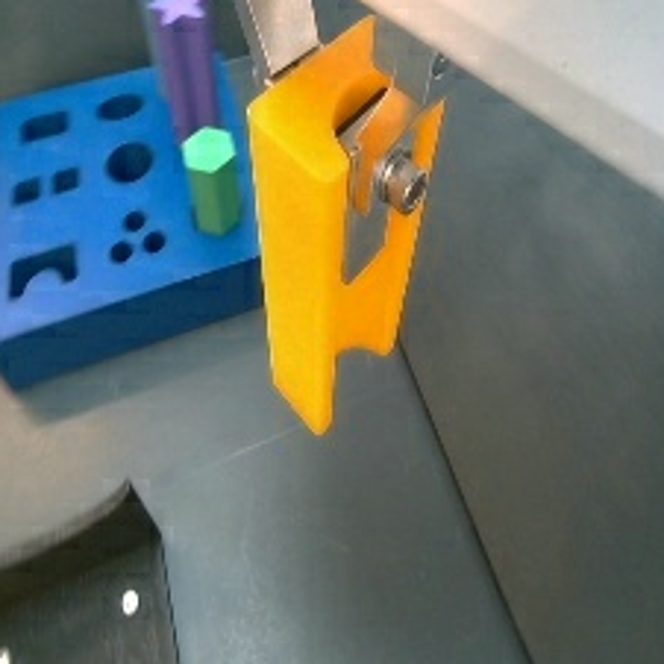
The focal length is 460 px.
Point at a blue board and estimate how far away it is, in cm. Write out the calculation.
Location: (92, 251)
Edge pixels: (76, 87), (137, 345)
Size in pixels = √((137 - 76)² + (345 - 87)²) = 265 px
Physical size ≈ 22.9 cm
Distance from the camera = focal length · physical size / size in pixels = 460 · 22.9 / 265 = 39.8 cm
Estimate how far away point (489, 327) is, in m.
0.33
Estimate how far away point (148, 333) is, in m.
0.38
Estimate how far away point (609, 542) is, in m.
0.26
